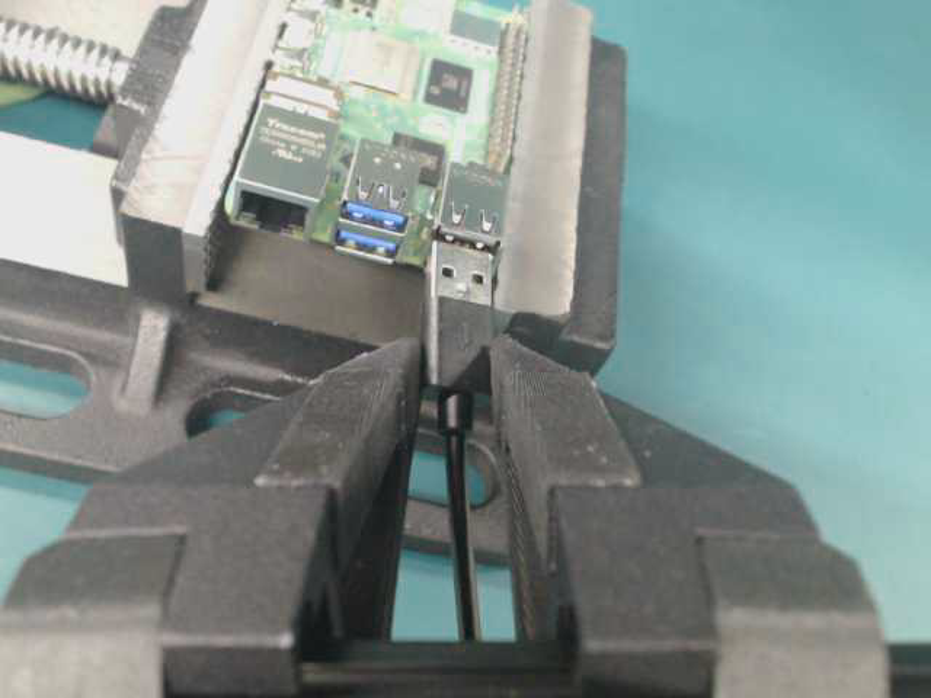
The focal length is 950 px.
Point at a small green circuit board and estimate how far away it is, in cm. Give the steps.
Pixel: (405, 76)
Edge pixels: (266, 85), (501, 150)
Apparent size = √((501 − 266)² + (150 − 85)²) = 244 px
True size ≈ 5.5 cm
Distance = focal length × true size / apparent size = 950 × 5.5 / 244 = 21.4 cm
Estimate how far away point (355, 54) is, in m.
0.226
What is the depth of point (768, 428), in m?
0.276
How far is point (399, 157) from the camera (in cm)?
18.9
